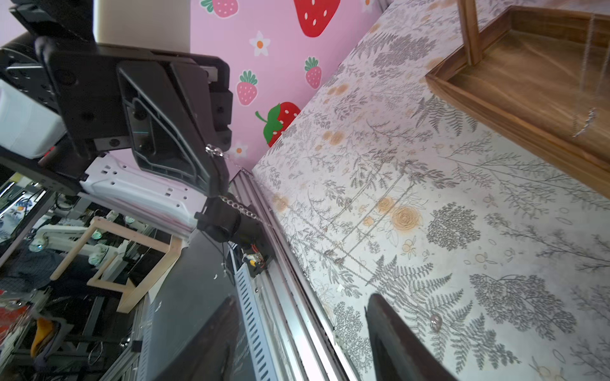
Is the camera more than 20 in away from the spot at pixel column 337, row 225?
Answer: no
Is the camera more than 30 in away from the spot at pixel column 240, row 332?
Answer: no
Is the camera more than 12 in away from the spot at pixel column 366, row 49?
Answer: yes
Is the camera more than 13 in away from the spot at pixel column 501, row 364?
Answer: no
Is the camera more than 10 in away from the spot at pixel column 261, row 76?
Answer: yes
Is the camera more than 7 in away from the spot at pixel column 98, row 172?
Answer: yes
